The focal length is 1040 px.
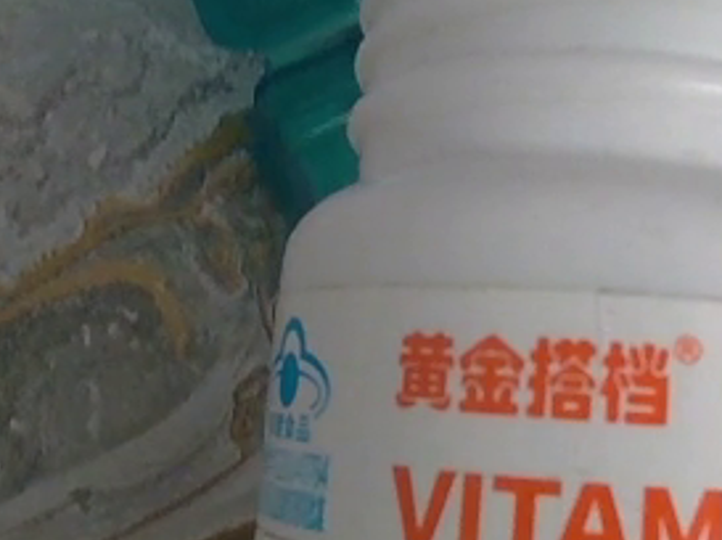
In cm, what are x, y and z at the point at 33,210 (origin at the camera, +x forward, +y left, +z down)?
(13.3, 3.9, -0.7)

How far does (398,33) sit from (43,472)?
8.1cm

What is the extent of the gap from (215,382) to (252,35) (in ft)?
0.145

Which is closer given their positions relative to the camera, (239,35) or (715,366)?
(715,366)

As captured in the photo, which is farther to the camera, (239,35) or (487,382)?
(239,35)

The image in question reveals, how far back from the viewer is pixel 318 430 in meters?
0.062

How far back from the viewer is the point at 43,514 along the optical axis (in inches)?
4.97

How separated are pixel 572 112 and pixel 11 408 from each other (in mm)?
90

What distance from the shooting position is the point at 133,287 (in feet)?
0.435

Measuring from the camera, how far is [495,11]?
0.061m

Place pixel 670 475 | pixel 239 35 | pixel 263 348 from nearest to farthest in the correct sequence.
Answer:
1. pixel 670 475
2. pixel 239 35
3. pixel 263 348

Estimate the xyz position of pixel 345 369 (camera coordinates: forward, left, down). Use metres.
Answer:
(0.061, 0.001, 0.006)

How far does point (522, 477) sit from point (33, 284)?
9.0 cm

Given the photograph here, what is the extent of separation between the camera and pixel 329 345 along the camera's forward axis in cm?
6.2

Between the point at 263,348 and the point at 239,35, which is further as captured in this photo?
the point at 263,348

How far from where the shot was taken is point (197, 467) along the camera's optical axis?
0.425 ft

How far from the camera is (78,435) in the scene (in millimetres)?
128

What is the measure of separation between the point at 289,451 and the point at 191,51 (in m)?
0.086

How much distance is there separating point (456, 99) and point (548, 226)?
11 mm

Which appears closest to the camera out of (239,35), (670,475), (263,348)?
(670,475)

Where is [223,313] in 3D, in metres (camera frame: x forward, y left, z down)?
(0.133, 0.016, 0.005)

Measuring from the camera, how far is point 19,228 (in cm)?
13.2

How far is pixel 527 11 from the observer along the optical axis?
60 mm
